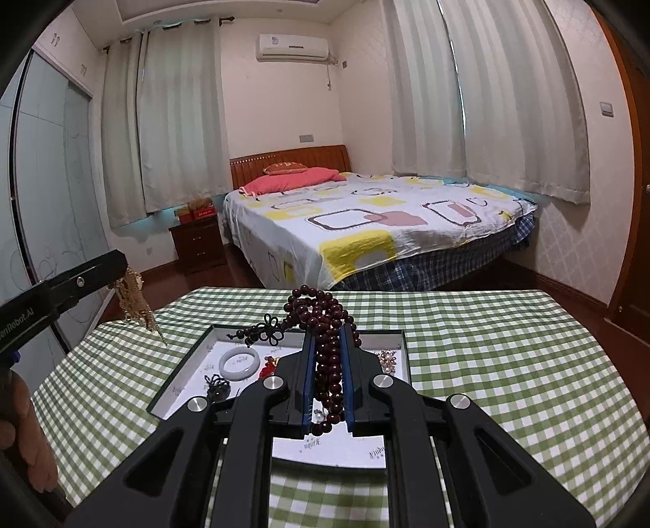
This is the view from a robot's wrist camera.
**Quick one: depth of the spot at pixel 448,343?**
34.8 cm

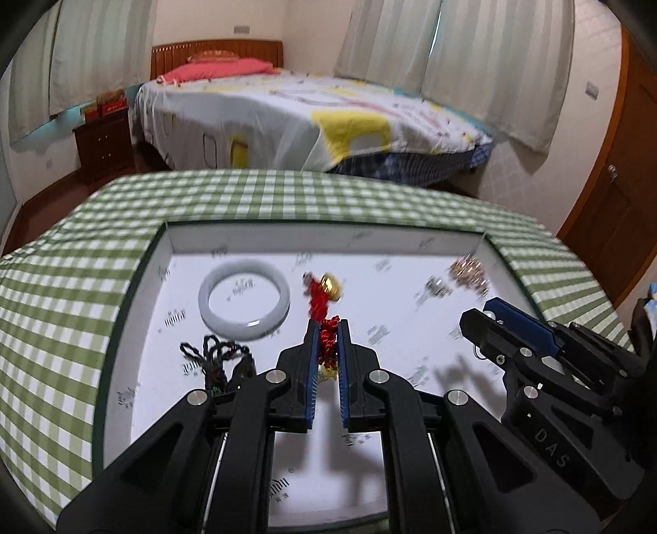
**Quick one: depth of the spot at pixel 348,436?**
12.2 cm

